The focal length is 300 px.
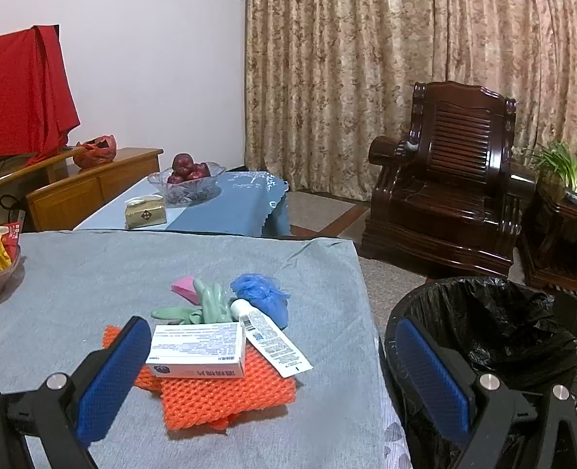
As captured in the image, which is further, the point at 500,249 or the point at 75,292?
the point at 500,249

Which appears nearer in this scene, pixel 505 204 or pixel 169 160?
pixel 505 204

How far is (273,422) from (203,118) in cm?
235.8

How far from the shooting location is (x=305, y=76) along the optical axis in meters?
2.190

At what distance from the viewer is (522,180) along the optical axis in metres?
0.958

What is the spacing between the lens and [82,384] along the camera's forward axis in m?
0.060

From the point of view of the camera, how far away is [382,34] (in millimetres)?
1737

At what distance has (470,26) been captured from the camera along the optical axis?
1321 mm

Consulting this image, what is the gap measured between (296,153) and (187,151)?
2.986ft

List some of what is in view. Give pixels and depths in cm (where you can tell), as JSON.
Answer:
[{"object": "white labelled squeeze tube", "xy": [266, 339], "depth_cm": 33.5}, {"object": "white rectangular cardboard box", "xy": [196, 351], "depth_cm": 27.6}, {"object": "orange foam net mat", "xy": [223, 395]}, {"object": "crumpled blue plastic cover", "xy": [263, 295], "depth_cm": 39.1}]

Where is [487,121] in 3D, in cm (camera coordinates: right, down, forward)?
(123.1, -69.2, 144.8)

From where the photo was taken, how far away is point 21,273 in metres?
0.524

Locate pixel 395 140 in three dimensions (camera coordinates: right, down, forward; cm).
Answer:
(54.0, -47.1, 139.2)

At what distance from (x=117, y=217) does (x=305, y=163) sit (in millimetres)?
1876

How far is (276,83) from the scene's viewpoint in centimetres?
234.9

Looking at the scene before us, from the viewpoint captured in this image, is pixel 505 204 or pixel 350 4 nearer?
pixel 505 204

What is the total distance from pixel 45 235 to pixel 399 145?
151.0 centimetres

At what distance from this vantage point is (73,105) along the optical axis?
110.0cm
